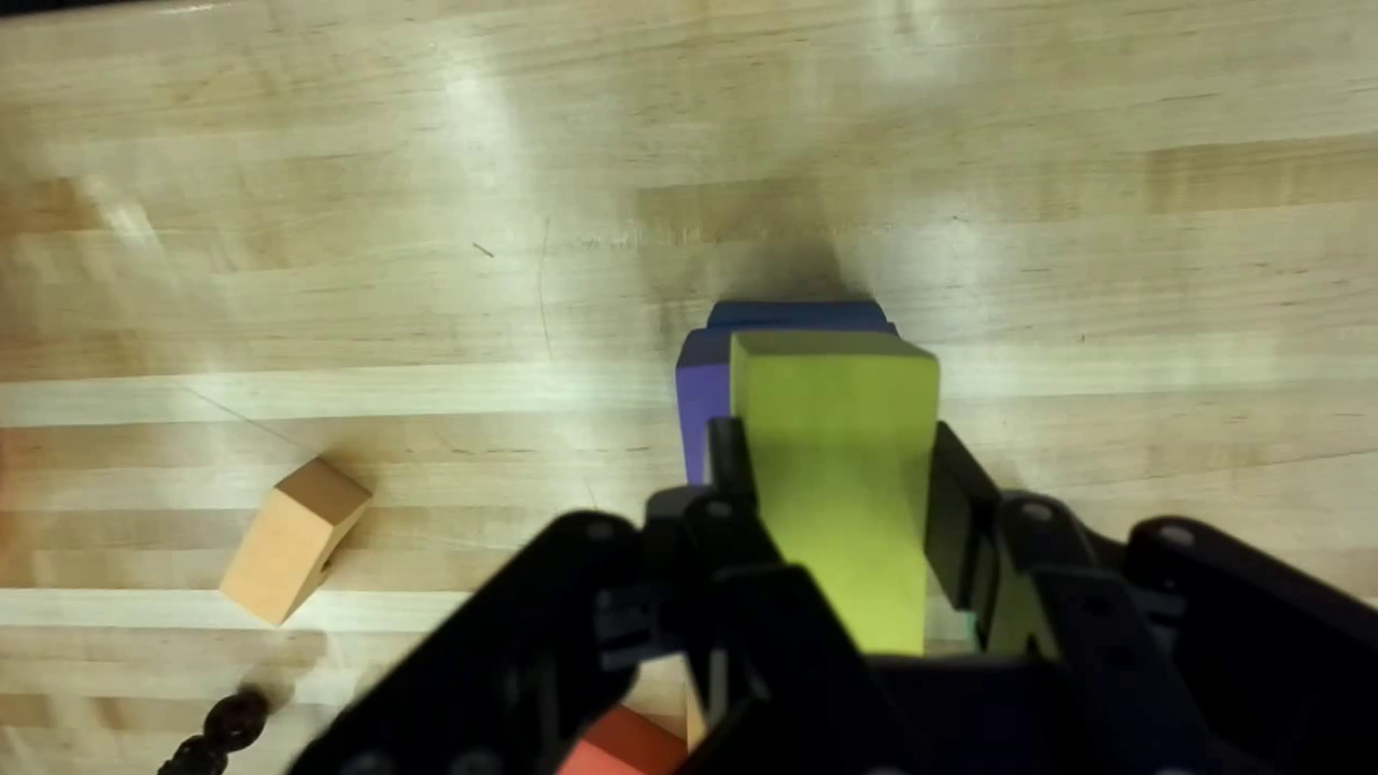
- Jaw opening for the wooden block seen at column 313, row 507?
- My estimate is 4.2 cm.
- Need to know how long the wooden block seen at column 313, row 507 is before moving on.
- About 8.5 cm.
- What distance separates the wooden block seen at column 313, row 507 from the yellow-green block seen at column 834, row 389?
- Straight line: 32.9 cm.
